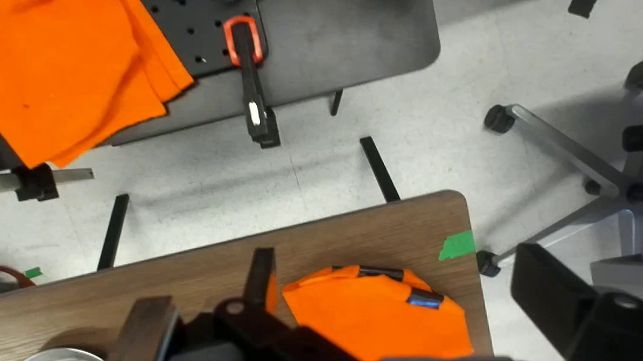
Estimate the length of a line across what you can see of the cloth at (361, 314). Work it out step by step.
Actual size ≈ 18.4 cm
Endpoints: (295, 319), (461, 307)
Size in pixels = √((461 - 295)² + (319 - 307)²) = 166 px
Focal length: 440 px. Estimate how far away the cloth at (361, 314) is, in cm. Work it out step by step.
Depth = focal length · actual size / size in pixels = 440 · 18.4 / 166 = 48.8 cm
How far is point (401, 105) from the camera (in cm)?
118.6
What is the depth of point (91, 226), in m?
1.226
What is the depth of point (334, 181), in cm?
121.8
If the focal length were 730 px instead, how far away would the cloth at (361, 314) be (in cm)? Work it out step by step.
Depth = focal length · actual size / size in pixels = 730 · 18.4 / 166 = 80.9 cm
